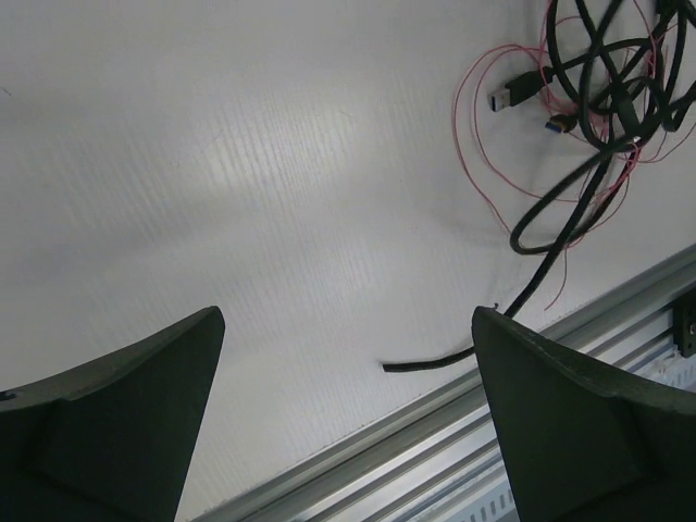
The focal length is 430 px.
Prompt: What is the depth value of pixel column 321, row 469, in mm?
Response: about 305 millimeters

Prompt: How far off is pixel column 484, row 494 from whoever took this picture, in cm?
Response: about 37.9 centimeters

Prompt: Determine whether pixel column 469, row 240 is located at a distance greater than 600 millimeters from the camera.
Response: no

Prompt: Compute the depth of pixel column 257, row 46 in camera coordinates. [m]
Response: about 0.224 meters

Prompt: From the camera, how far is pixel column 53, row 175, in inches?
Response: about 8.0 inches

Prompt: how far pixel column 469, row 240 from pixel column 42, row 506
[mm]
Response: about 280 millimeters

